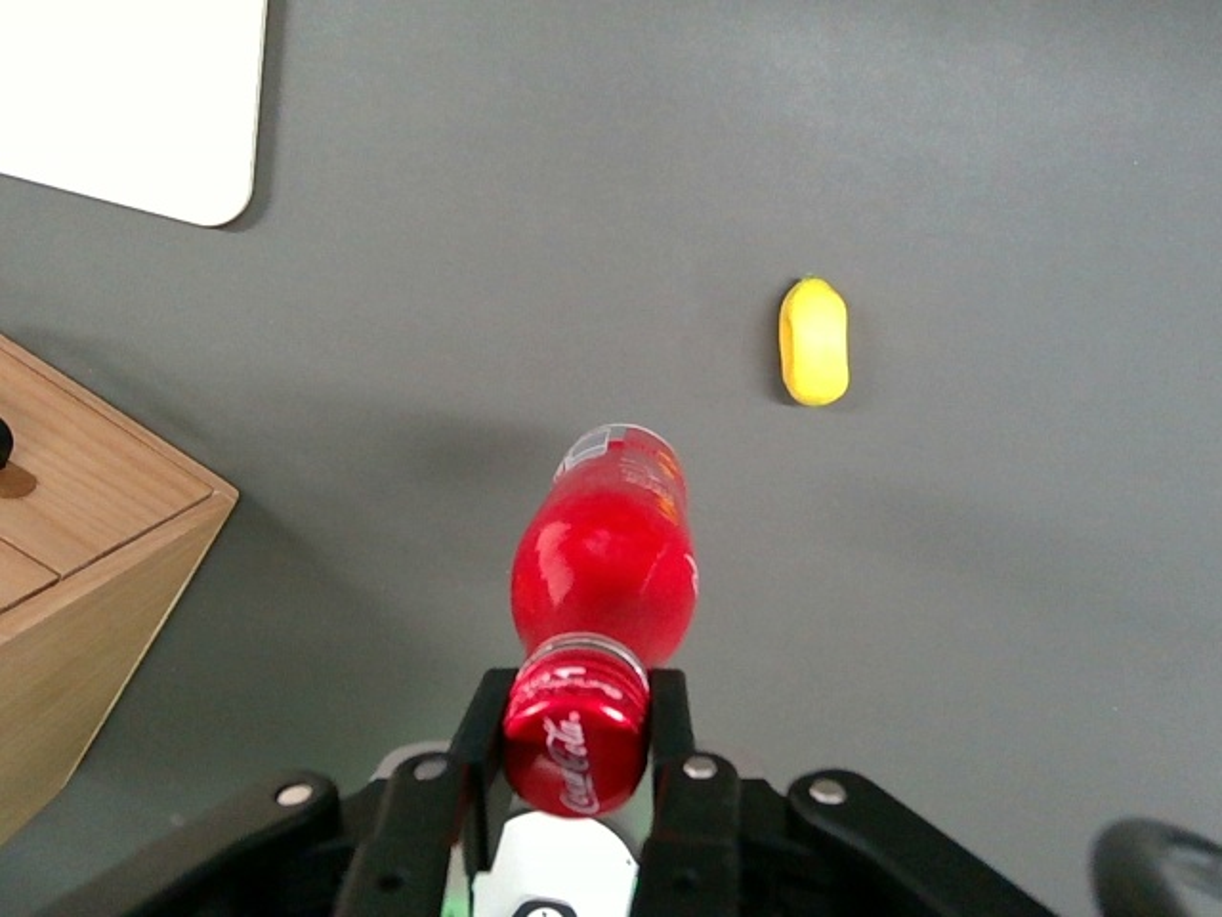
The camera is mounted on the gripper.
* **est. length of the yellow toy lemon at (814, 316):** 3.3 inches
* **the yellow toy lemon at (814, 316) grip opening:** 1.7 inches
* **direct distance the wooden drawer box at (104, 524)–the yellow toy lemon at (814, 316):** 18.7 inches
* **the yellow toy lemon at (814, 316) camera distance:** 18.7 inches
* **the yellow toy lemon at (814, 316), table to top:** 1.9 inches
